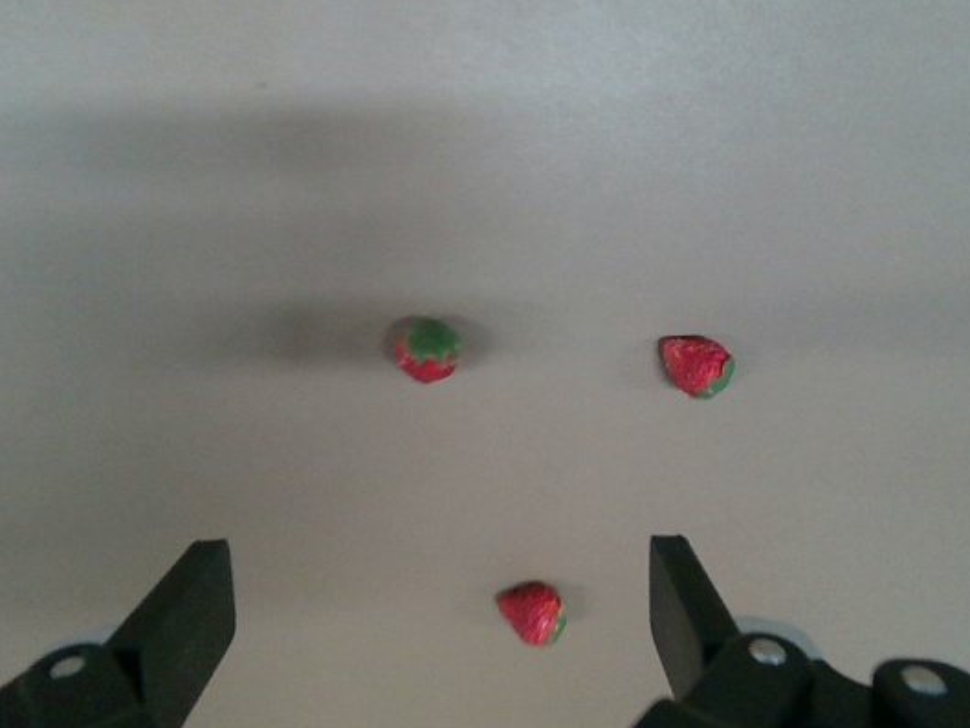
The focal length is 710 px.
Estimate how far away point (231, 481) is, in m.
0.390
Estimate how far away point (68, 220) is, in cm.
34.7
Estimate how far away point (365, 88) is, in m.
0.334
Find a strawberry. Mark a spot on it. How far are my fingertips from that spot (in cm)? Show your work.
Where the fingertips would meet: pixel (441, 549), depth ≈ 16.4 cm
Strawberry: pixel (534, 609), depth ≈ 39.8 cm
Forward = object depth - fingertip depth = 39.8 - 16.4 = 23.4 cm
Right of the fingertips ≈ 3.7 cm
Down from the fingertips ≈ 12.0 cm
Total distance = sqrt(forward^2 + right^2 + down^2) = sqrt(23.4^2 + 3.7^2 + 12.0^2) = 26.6 cm
